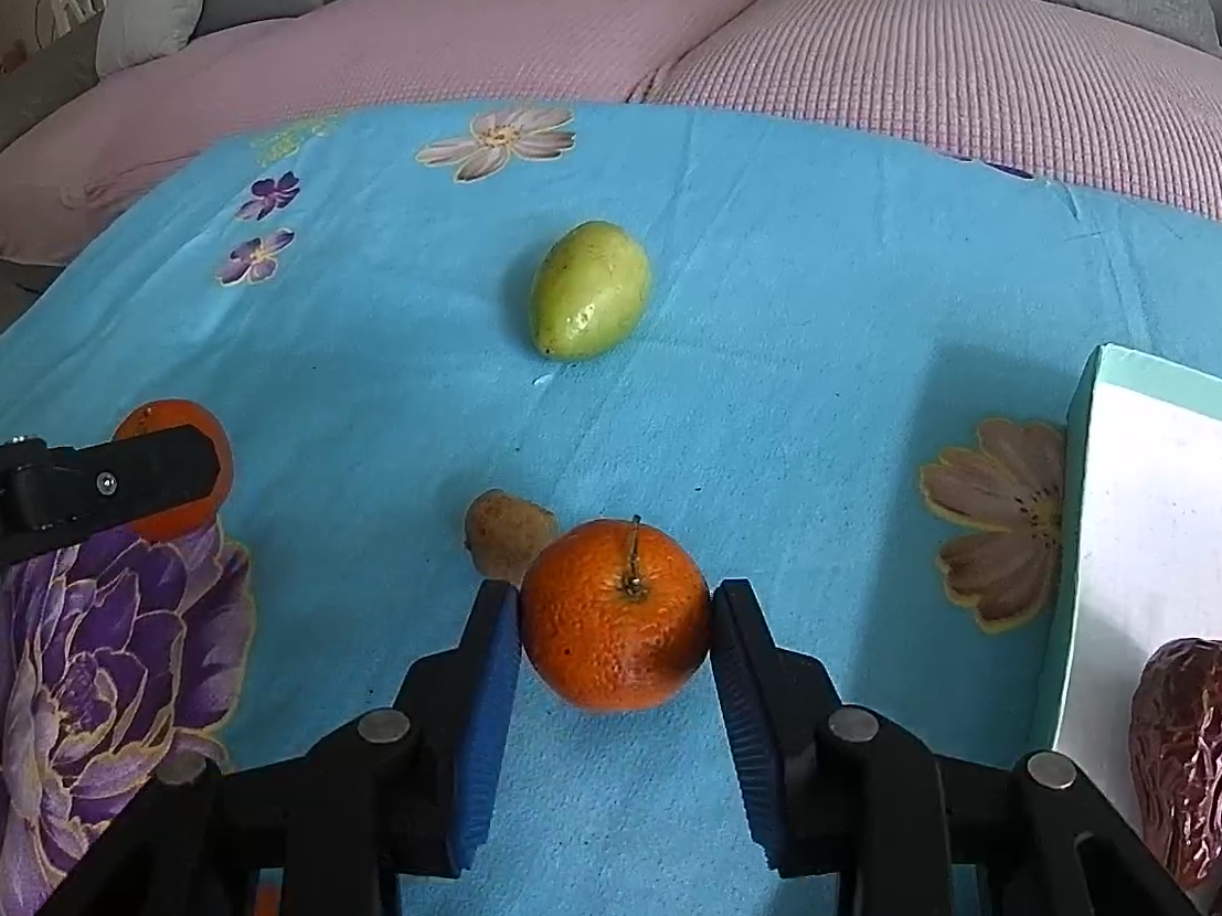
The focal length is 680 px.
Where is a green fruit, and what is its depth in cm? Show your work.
Position in the image: (590, 291)
Opposite edges: (539, 270), (637, 319)
Size in the image = sqrt((637 - 539)^2 + (319 - 270)^2) = 110 px
Physical size: about 3.4 cm
Depth = focal length * physical size / size in the image = 680 * 3.4 / 110 = 21.0 cm
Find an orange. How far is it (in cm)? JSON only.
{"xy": [614, 605], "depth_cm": 10.7}
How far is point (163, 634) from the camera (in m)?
0.162
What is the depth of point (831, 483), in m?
0.171
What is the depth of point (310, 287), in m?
0.264
